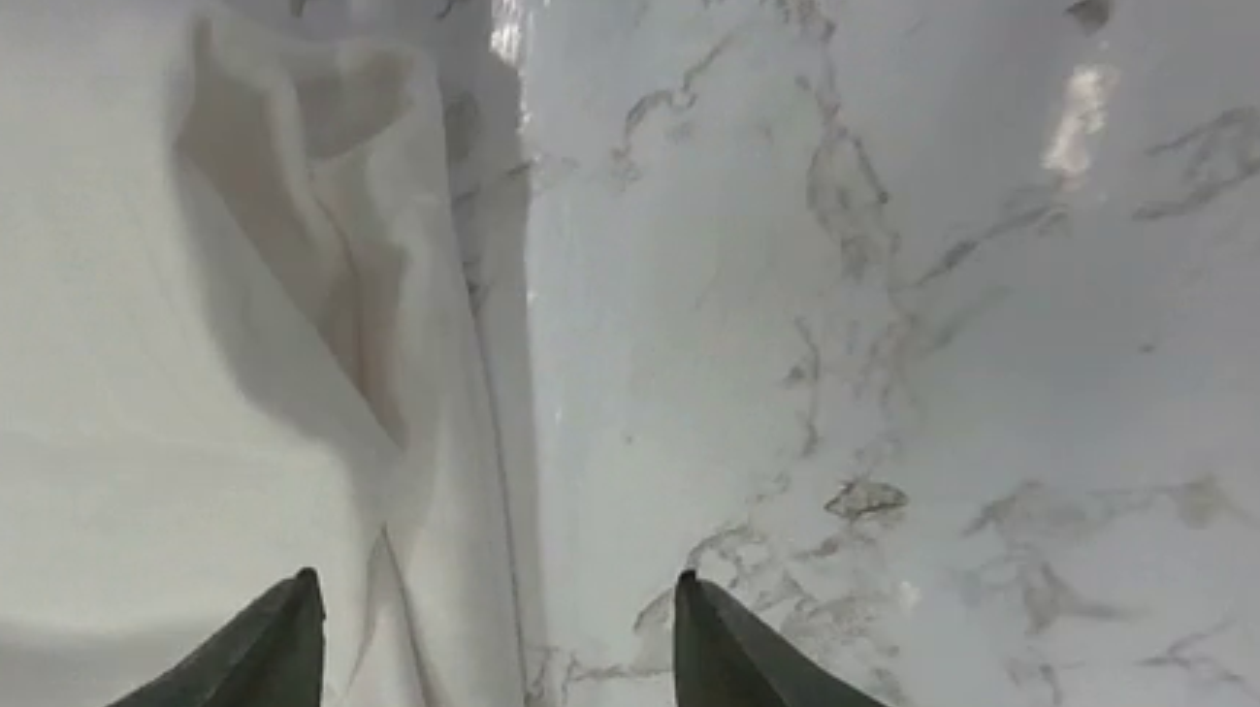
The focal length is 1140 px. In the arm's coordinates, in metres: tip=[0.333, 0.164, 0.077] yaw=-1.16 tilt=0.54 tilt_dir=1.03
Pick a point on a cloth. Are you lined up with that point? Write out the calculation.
Cloth: pixel (27, 309)
Spot straight below the gripper: (614, 423)
Offset right in the picture ≈ -0.091 m
Offset up in the picture ≈ 0.024 m
Picture right, in the arm's axes = (cos(yaw), sin(yaw)) = (cos(-1.16), sin(-1.16)) = (0.399, -0.917)
Picture up, in the arm's axes = (-sin(yaw), cos(yaw)) = (0.917, 0.399)
Move = offset right × picture right + offset up × picture up = -0.091 × (0.399, -0.917) + 0.024 × (0.917, 0.399) = (-0.014, 0.093) m
Target = tip + move = (0.333, 0.164) + (-0.014, 0.093) = (0.319, 0.257) m
Length of the move = √((-0.014)² + 0.093²) = 0.094 m
Lined up (within 0.02 m)? 0.094 ≥ 0.02, so no
